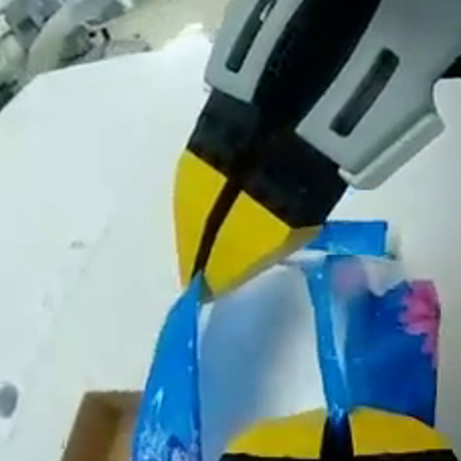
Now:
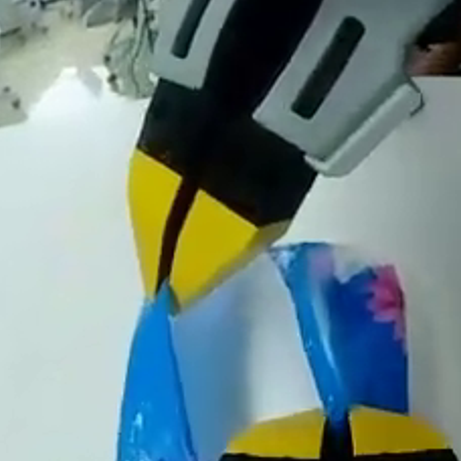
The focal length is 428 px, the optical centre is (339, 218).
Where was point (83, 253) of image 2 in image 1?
hidden
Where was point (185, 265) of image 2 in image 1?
moved
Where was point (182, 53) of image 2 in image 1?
moved
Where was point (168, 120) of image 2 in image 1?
moved
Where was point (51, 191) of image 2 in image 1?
hidden
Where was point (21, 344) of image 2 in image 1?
hidden
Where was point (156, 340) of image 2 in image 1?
moved
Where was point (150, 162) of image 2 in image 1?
moved
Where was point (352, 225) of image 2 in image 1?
hidden
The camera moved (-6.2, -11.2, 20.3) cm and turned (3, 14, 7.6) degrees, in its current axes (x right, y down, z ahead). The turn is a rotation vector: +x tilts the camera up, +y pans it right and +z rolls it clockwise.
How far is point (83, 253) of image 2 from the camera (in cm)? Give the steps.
Match in image 1: hidden, so can't triangulate
Depth by eye ≈ 32.4 cm
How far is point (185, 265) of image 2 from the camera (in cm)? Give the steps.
Match in image 1: it moved, so can't triangulate
Depth by eye ≈ 11.5 cm
